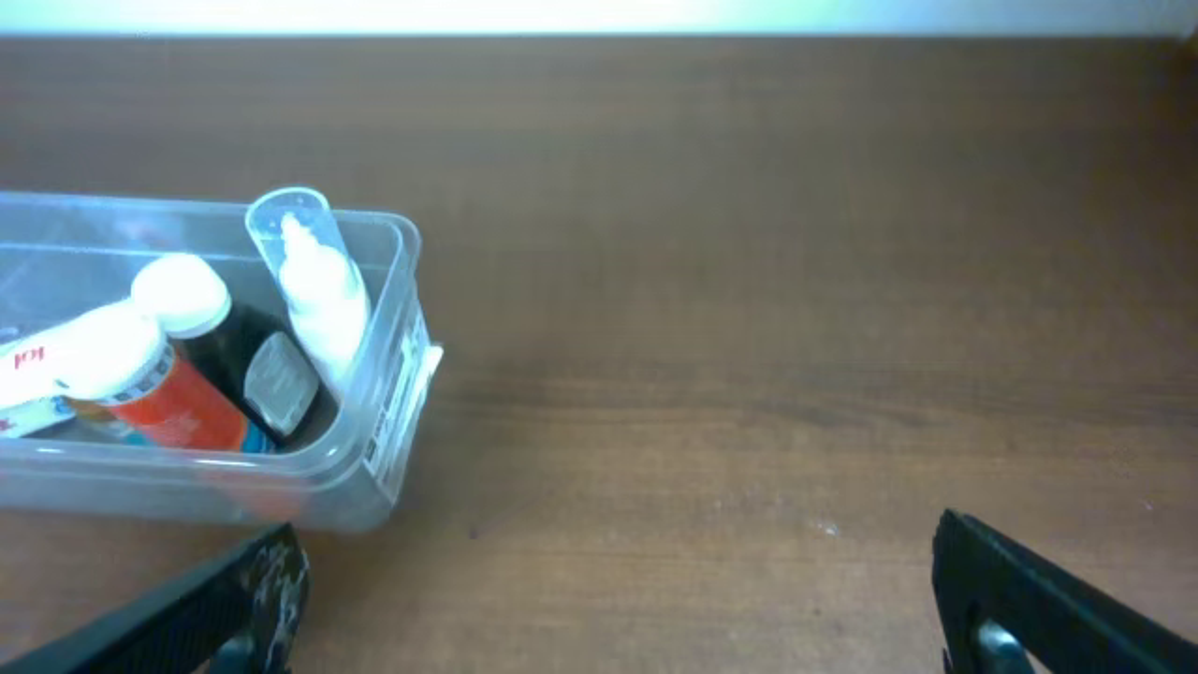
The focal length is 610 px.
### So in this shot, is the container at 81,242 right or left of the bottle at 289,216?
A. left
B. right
A. left

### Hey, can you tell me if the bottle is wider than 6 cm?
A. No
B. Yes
A. No

